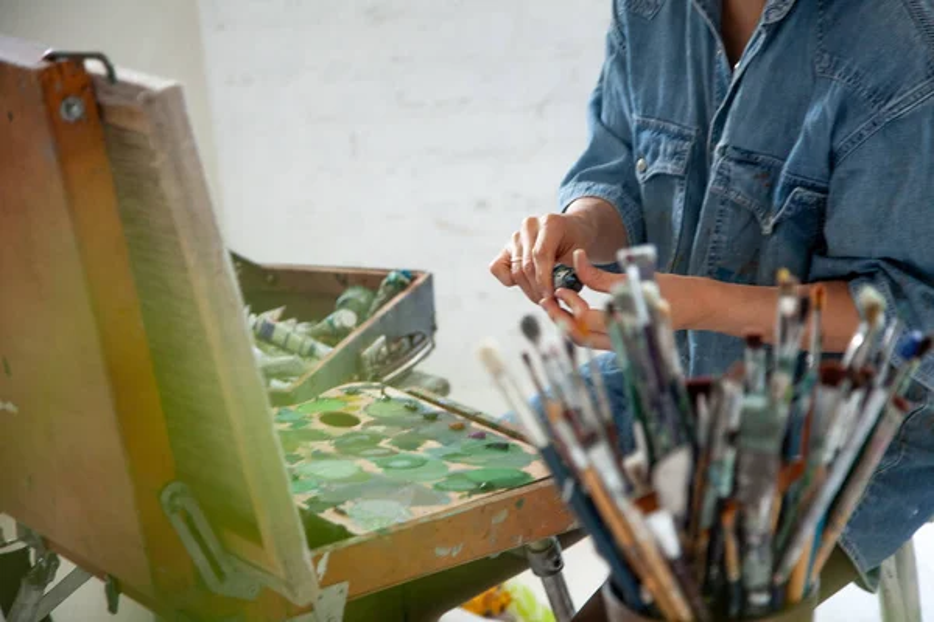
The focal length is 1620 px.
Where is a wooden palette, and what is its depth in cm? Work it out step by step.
Location: (394, 459)
Endpoints: (285, 450), (547, 471)
Span in pixels = √((547 - 285)² + (471 - 450)²) = 263 px
Actual span ≈ 26.0 cm
Distance = focal length · actual span / span in pixels = 1620 · 26.0 / 263 = 160.2 cm
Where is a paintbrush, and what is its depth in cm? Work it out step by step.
Location: (562, 475)
Endpoints: (488, 347), (640, 605)
Span in pixels = √((640 - 488)² + (605 - 347)²) = 299 px
Actual span ≈ 21.4 cm
Distance = focal length · actual span / span in pixels = 1620 · 21.4 / 299 = 115.9 cm
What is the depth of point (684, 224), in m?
1.798
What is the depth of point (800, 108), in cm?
166.3
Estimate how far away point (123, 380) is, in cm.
136.0
